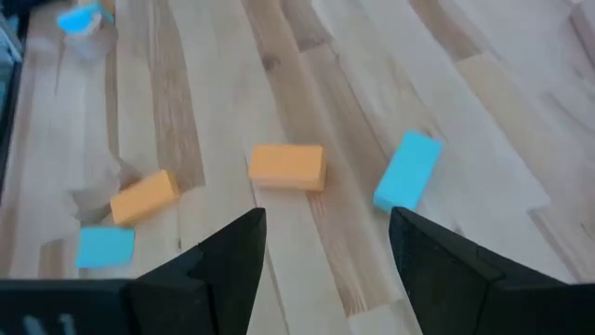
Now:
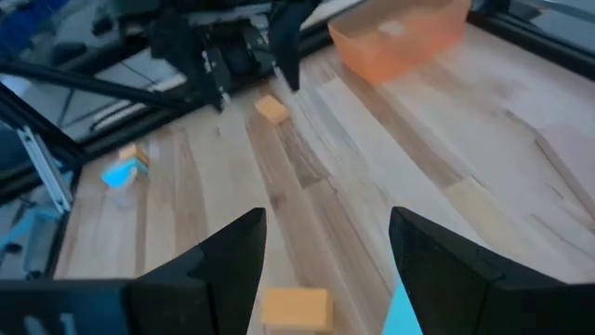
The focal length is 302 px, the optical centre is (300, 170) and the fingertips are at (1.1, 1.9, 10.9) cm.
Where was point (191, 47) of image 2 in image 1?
out of view
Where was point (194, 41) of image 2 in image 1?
out of view
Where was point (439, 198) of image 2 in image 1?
[450, 70]
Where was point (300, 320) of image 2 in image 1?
[292, 176]
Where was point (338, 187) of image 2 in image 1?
[341, 52]
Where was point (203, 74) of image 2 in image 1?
out of view
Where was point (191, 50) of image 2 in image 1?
out of view
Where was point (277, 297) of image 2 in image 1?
[266, 154]
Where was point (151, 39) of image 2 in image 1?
out of view
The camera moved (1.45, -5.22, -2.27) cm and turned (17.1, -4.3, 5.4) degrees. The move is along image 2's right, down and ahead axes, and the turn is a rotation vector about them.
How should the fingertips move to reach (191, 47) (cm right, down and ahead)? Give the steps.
Same point in image 1: out of view, so can't triangulate
Estimated depth ≈ 24.2 cm
Right of the camera = (x - centre x) × depth / focal length = (191 - 300) × 24.2 / 302 = -8.7 cm
Down from the camera = (y - centre y) × depth / focal length = (47 - 170) × 24.2 / 302 = -9.9 cm
Offset = (right, down, depth) - fingertips = (-8.7, -9.9, 24.2) - (1.1, 1.9, 10.9) = (-9.8, -11.8, 13.3) cm
Between the fingers? no
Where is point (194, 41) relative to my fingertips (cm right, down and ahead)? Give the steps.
Same point in image 1: out of view, so can't triangulate
Estimated depth ≈ 24.1 cm
Right of the camera = (x - centre x) × depth / focal length = (194 - 300) × 24.1 / 302 = -8.5 cm
Down from the camera = (y - centre y) × depth / focal length = (41 - 170) × 24.1 / 302 = -10.3 cm
Offset = (right, down, depth) - fingertips = (-8.5, -10.3, 24.1) - (1.1, 1.9, 10.9) = (-9.6, -12.2, 13.2) cm
Between the fingers? no
